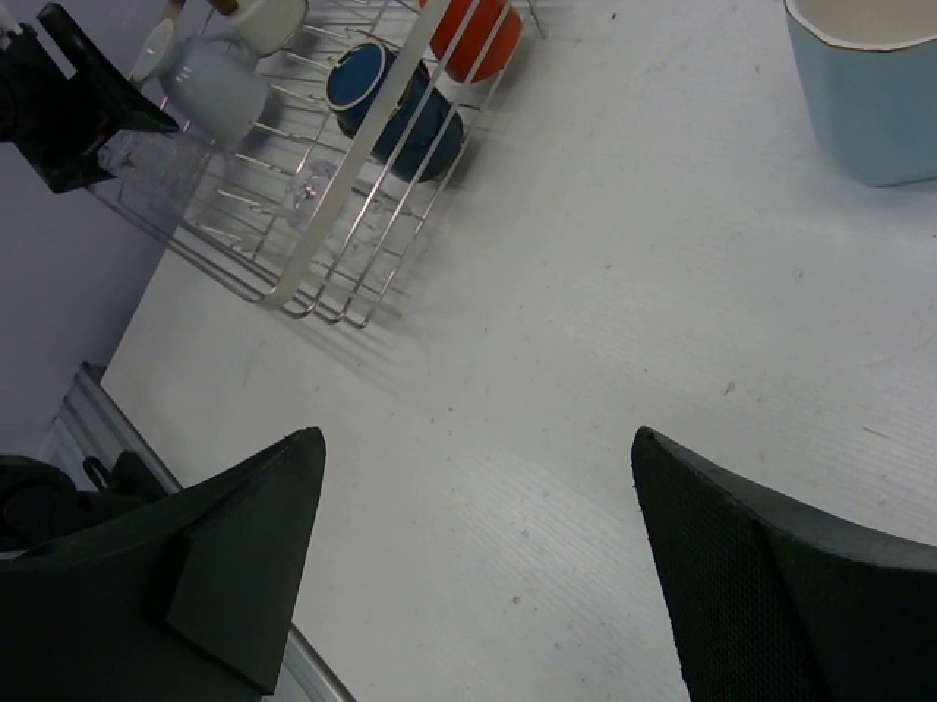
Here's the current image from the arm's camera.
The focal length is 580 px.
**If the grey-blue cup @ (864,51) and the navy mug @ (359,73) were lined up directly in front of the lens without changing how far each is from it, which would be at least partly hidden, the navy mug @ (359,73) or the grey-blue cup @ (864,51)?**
The navy mug

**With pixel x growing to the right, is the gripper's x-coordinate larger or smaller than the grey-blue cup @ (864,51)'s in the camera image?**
Smaller

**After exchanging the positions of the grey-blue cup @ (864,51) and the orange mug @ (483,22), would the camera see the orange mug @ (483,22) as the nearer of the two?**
Yes

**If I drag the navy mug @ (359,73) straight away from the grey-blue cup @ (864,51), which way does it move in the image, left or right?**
Left

